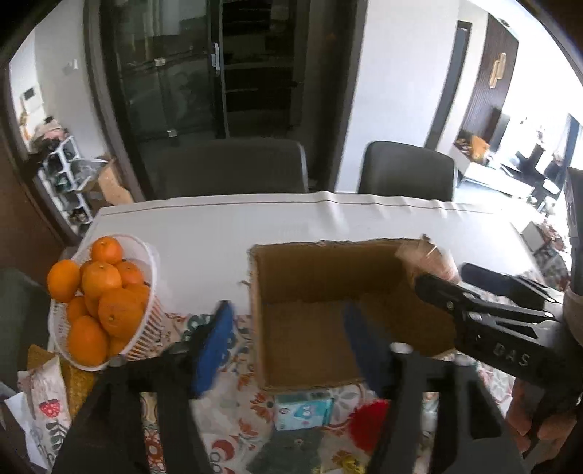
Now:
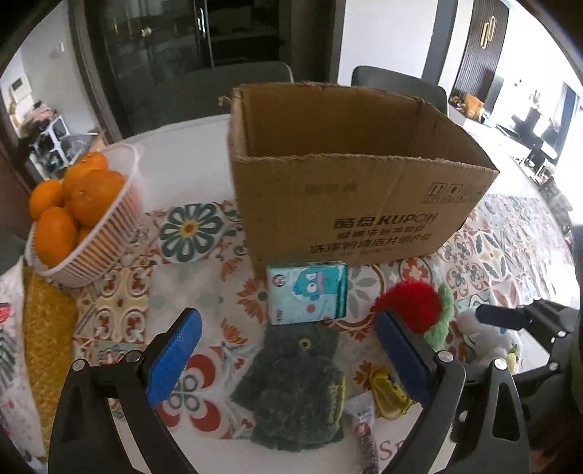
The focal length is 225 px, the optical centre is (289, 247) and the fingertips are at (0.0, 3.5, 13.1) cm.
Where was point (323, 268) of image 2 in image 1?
[316, 402]
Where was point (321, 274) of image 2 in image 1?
[313, 406]
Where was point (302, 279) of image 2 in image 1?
[300, 409]
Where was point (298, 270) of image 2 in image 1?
[298, 405]
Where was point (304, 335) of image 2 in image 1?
[298, 437]
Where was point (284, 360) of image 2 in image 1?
[284, 450]
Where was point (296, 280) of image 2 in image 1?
[296, 410]
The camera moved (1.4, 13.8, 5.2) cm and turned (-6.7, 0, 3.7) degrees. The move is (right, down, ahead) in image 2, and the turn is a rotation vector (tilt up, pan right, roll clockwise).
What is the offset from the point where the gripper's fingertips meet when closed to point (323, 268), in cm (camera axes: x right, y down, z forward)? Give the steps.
Same point in image 1: (316, 402)
Lens distortion: too large to triangulate
Depth by eye ≈ 18.9 cm
Right of the camera = (x - centre x) * depth / focal length = (323 - 289) * 18.9 / 225 = 2.9 cm
Down from the camera = (y - centre y) * depth / focal length = (268 - 247) * 18.9 / 225 = 1.8 cm
From the fingertips = (right, down, depth) - fingertips = (2.9, 1.8, 18.9) - (0.0, 3.5, 13.1) = (2.9, -1.7, 5.8) cm
Between the fingers? no
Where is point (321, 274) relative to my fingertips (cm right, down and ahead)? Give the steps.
Same point in image 1: (313, 406)
Lens distortion: too large to triangulate
Depth by eye ≈ 18.9 cm
Right of the camera = (x - centre x) * depth / focal length = (321 - 289) * 18.9 / 225 = 2.7 cm
Down from the camera = (y - centre y) * depth / focal length = (274 - 247) * 18.9 / 225 = 2.3 cm
From the fingertips = (right, down, depth) - fingertips = (2.7, 2.3, 18.9) - (0.0, 3.5, 13.1) = (2.7, -1.2, 5.8) cm
Between the fingers? no
